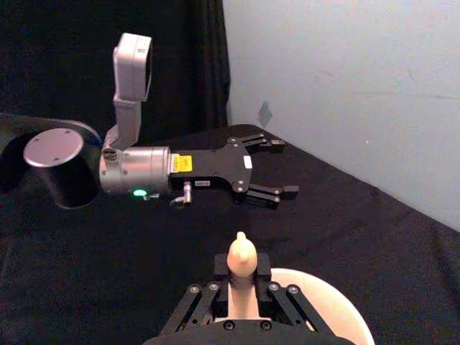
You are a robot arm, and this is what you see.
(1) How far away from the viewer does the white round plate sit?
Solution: 9.4 in
